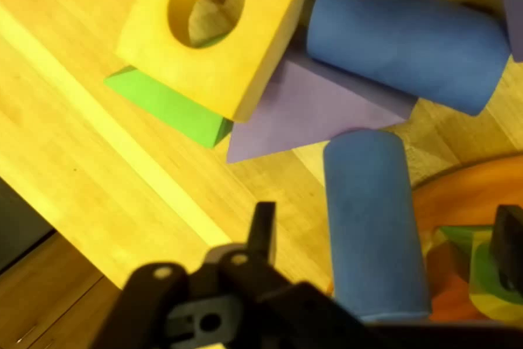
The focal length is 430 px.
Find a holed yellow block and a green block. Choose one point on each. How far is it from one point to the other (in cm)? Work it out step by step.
Holed yellow block: pixel (218, 74), depth ≈ 17.4 cm
Green block: pixel (198, 122), depth ≈ 22.4 cm
Difference across the image ≈ 2.5 cm
Depth difference = 22.4 - 17.4 = 5.0 cm
Total distance = √(difference across the image² + depth difference²) = √(2.5² + 5.0²) = 5.6 cm
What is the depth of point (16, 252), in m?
1.91
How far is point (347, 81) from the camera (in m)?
0.18
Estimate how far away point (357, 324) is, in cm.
8.6
